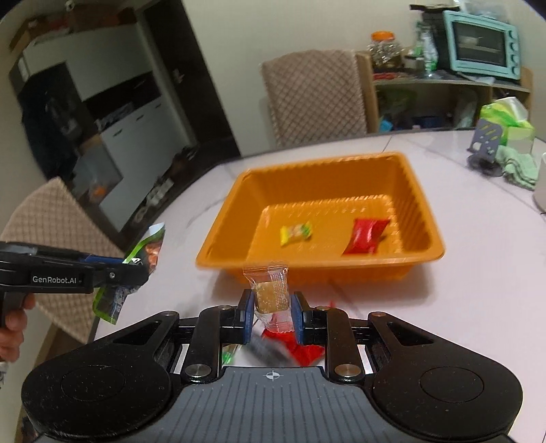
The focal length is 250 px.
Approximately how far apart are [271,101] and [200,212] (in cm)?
80.4

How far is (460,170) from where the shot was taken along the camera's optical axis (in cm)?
38.3

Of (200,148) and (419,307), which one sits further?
(200,148)

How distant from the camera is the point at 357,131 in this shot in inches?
42.26

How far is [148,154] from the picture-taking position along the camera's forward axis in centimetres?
237.2

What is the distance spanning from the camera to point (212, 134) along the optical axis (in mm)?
3010

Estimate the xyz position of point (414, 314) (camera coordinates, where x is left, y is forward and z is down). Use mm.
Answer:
(-154, 240, 86)

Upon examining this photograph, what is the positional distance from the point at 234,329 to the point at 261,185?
36.3 cm

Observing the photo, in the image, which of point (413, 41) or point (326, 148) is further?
point (413, 41)

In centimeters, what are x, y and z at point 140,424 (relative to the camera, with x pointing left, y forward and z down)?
(2.6, 3.5, 3.7)

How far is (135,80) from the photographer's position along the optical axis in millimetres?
2139

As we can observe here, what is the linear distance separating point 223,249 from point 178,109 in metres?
3.143

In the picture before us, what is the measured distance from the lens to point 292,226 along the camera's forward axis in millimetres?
374

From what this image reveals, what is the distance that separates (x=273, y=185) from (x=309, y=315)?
1.145ft

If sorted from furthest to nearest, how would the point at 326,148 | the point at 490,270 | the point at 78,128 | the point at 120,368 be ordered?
the point at 78,128, the point at 326,148, the point at 490,270, the point at 120,368

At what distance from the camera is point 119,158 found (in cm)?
196.8

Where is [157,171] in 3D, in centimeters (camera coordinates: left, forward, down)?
(124.7, 250.2, -69.6)

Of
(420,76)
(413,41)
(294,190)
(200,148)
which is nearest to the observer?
(294,190)

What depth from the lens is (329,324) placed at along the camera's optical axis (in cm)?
8.3

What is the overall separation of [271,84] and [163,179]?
1.910 meters

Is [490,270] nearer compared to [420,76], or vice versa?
[490,270]

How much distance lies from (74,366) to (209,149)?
3246mm

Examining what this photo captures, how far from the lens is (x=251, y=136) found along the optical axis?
145.5 centimetres
